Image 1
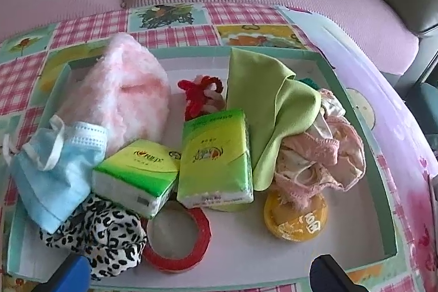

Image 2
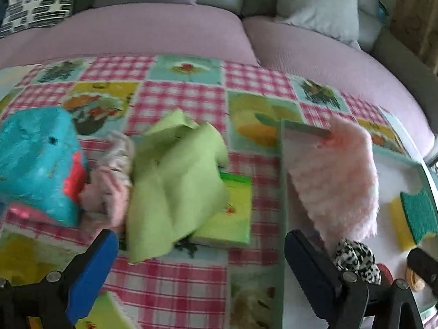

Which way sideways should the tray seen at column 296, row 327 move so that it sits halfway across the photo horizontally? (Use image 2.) left
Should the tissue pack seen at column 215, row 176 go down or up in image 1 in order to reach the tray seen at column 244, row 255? down
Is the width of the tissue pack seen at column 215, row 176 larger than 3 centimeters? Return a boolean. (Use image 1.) true
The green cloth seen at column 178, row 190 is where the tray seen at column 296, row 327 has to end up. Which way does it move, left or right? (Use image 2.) left
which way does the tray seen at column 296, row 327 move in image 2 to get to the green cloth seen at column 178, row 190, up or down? up
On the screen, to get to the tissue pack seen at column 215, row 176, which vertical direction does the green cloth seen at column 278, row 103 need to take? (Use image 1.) down
